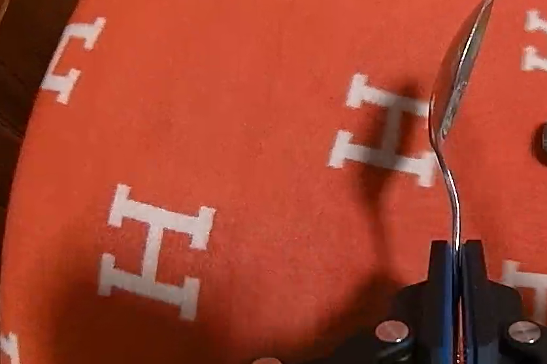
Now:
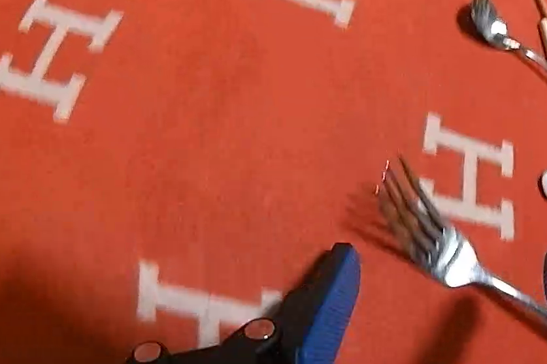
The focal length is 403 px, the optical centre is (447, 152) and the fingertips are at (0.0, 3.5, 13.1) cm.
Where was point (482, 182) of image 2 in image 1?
out of view
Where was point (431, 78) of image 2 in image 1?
[507, 224]
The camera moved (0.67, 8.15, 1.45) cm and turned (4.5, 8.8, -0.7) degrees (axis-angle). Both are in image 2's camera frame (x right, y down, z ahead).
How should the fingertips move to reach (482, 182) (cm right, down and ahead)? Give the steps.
Same point in image 1: out of view, so can't triangulate
Estimated depth ≈ 17.0 cm
Right of the camera = (x − centre x) × depth / focal length = (482 − 447) × 17.0 / 403 = 1.5 cm
Down from the camera = (y − centre y) × depth / focal length = (182 − 152) × 17.0 / 403 = 1.3 cm
From the fingertips = (right, down, depth) − fingertips = (1.5, 1.3, 17.0) − (0.0, 3.5, 13.1) = (1.5, -2.2, 3.9) cm
Between the fingers? no
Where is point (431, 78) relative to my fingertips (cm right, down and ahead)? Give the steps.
Same point in image 1: (507, 224)
Lens distortion: small
Corrected for the turn = (507, 224) rotated by (-4.5, -8.8, 0.7) degrees = (444, 257)
Disparity in y = 257 − 78 = 179 px
Pixels from centre = 257 − 152 = 105 px
Depth = (focal length × move down − pixels from centre × move ahead) / disparity = (403 × 8.15 − 105 × 1.45) / 179 = (3284.45 − 152.25) / 179 = 3132.2 / 179 = 17.5 cm
Right of the camera = (x − centre x) × depth / focal length = (431 − 447) × 17.5 / 403 = -0.7 cm
Down from the camera = (y − centre y) × depth / focal length = (78 − 152) × 17.5 / 403 = -3.2 cm
From the fingertips = (right, down, depth) − fingertips = (-0.7, -3.2, 17.5) − (0.0, 3.5, 13.1) = (-0.7, -6.7, 4.4) cm
Between the fingers? no
